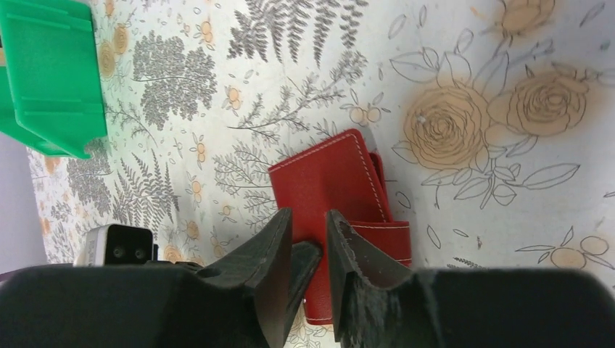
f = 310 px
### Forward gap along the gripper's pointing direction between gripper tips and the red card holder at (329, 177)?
3.2 cm

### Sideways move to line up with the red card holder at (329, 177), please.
right: 1.2 cm

